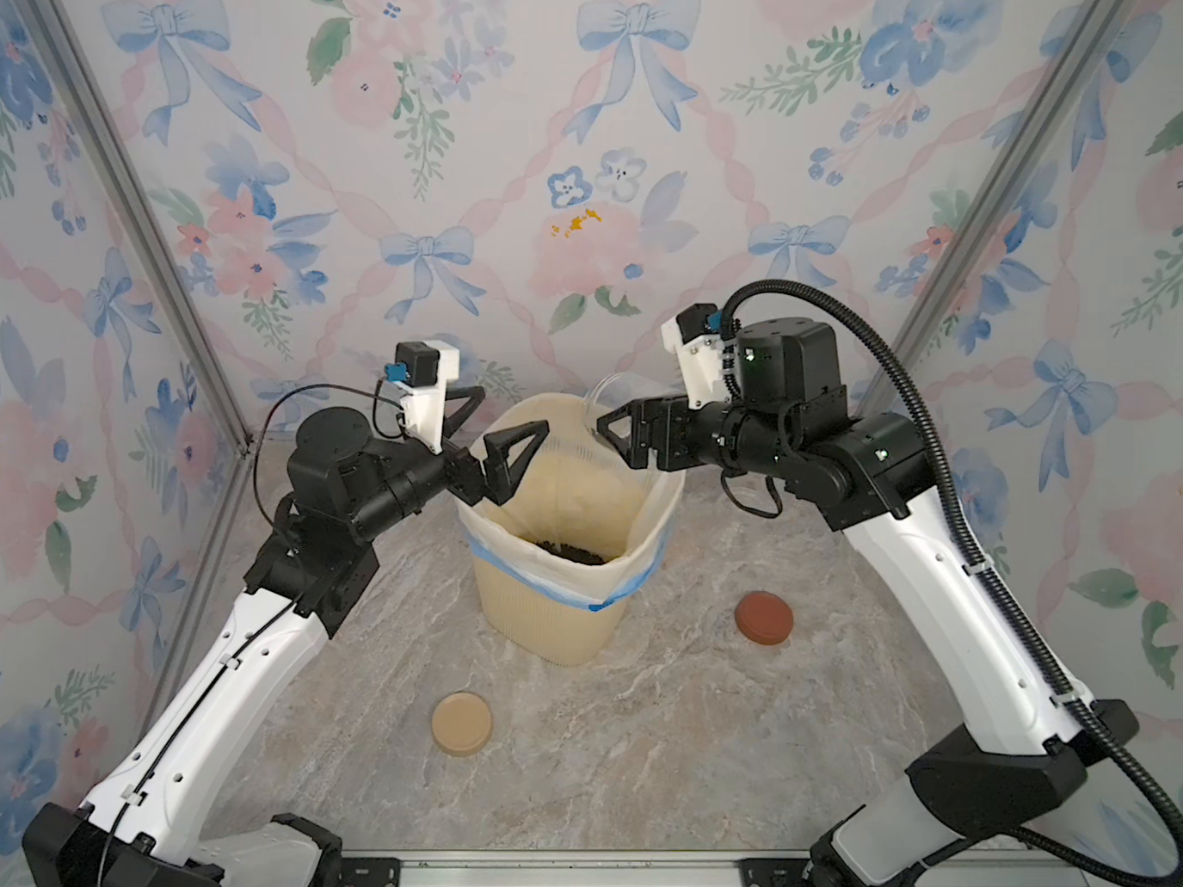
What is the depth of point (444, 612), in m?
0.998
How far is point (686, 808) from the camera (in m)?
0.823
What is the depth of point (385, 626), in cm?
98.4
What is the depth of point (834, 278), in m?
1.017
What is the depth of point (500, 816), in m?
0.815
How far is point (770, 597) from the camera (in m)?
1.008
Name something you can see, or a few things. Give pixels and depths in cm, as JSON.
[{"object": "tan jar lid", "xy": [463, 724], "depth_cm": 87.3}, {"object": "red jar lid", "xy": [767, 619], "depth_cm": 97.8}, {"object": "cream ribbed trash bin", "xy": [556, 631], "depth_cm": 97.0}]
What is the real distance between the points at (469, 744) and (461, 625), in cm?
19.0
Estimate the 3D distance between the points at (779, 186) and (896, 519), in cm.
67.3
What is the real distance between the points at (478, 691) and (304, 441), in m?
0.546
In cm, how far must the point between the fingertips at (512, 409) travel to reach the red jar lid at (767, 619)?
58.3
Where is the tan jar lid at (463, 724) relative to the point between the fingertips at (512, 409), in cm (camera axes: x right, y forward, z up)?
-6.6, 23.7, -39.4
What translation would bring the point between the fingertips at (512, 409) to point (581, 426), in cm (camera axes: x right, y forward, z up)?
7.6, 6.8, -0.9
